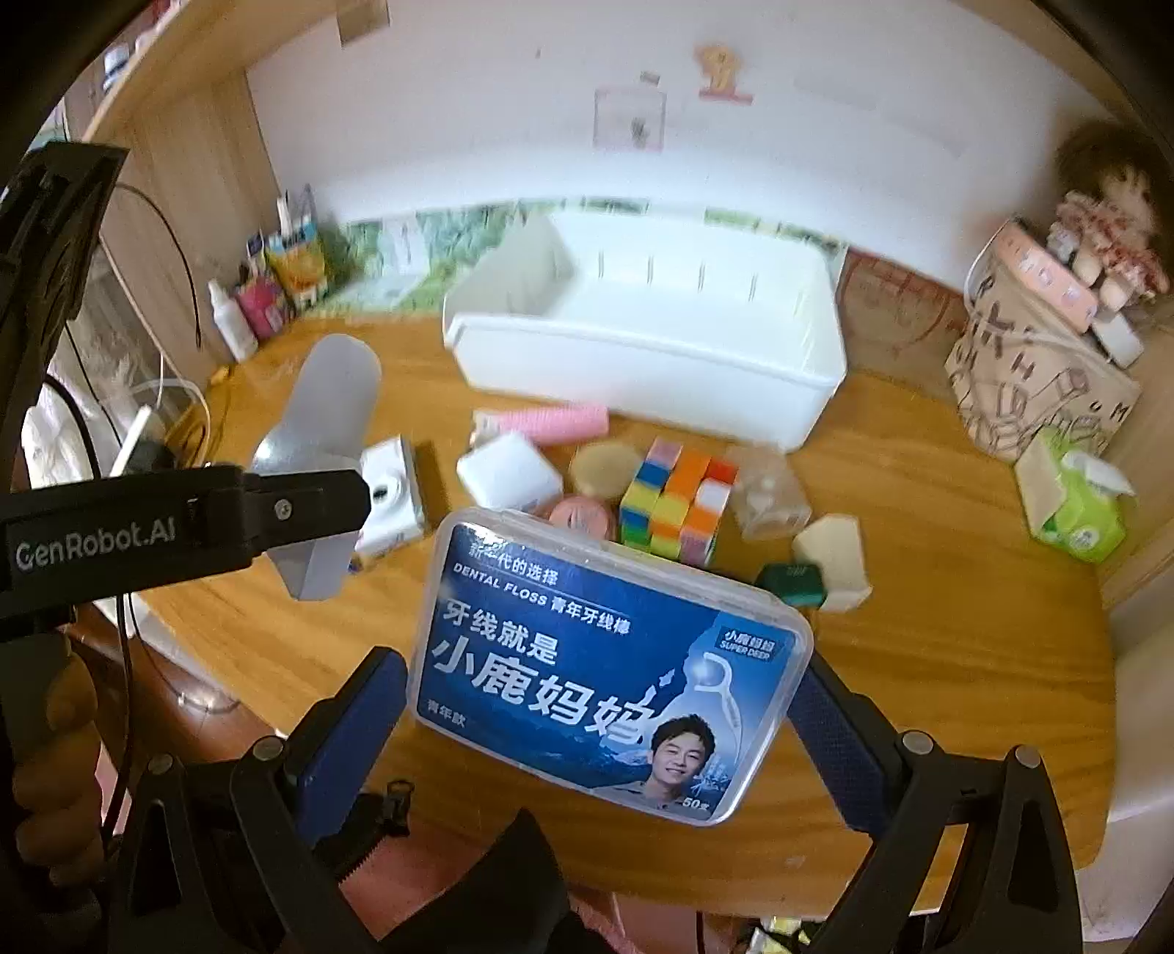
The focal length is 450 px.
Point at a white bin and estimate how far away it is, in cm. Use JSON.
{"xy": [682, 323], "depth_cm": 42.5}
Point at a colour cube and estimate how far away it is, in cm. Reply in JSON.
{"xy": [674, 501], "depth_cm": 24.6}
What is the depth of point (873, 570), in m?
0.271
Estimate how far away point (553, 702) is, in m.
0.098
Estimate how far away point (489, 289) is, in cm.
38.1
